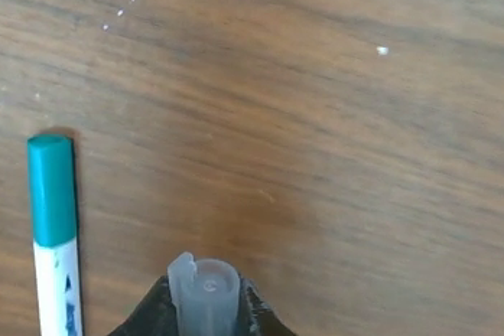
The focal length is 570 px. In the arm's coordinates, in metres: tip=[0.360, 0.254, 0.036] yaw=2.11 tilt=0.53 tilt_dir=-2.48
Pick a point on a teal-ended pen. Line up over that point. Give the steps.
Teal-ended pen: pixel (57, 254)
Going straight down, the gripper lands at: (206, 286)
Gap right in the image ≈ -0.044 m
Gap up in the image ≈ 0.002 m
Image right, in the arm's axes = (cos(yaw), sin(yaw)) = (cos(2.11), sin(2.11)) = (-0.513, 0.858)
Image up, in the arm's axes = (-sin(yaw), cos(yaw)) = (-0.858, -0.513)
Move = gap right × image right + gap up × image up = -0.044 × (-0.513, 0.858) + 0.002 × (-0.858, -0.513) = (0.021, -0.039) m
Goal = tip + move = (0.360, 0.254) + (0.021, -0.039) = (0.381, 0.215) m
Distance to move = √(0.021² + (-0.039)²) = 0.044 m
Lined up to begin with (within 0.02 m)? 0.044 ≥ 0.02, so no
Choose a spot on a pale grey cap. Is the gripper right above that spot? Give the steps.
Pale grey cap: pixel (204, 286)
Going straight down, the gripper lands at: (206, 286)
Gap right in the image ≈ 0.002 m
Gap up in the image ≈ 0.009 m
Image right, in the arm's axes = (cos(yaw), sin(yaw)) = (cos(2.11), sin(2.11)) = (-0.513, 0.858)
Image up, in the arm's axes = (-sin(yaw), cos(yaw)) = (-0.858, -0.513)
Move = gap right × image right + gap up × image up = 0.002 × (-0.513, 0.858) + 0.009 × (-0.858, -0.513) = (-0.009, -0.003) m
Goal = tip + move = (0.360, 0.254) + (-0.009, -0.003) = (0.351, 0.251) m
Distance to move = √((-0.009)² + (-0.003)²) = 0.009 m
Lined up (within 0.02 m)? 0.009 < 0.02, so yes
